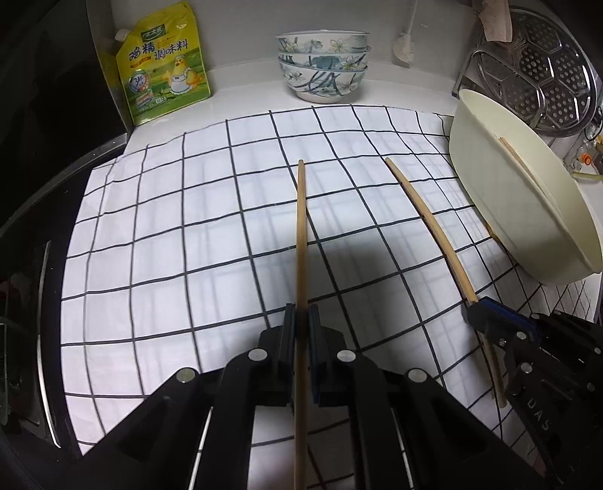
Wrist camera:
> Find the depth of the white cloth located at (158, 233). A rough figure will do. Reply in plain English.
The camera is 0.16 metres from the white cloth located at (158, 233).
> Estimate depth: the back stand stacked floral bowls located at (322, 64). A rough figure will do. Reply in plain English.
Looks like 0.19 metres.
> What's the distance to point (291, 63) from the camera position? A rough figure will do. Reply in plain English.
Looks like 0.20 metres.
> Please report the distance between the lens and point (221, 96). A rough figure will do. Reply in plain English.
Roughly 0.27 metres.
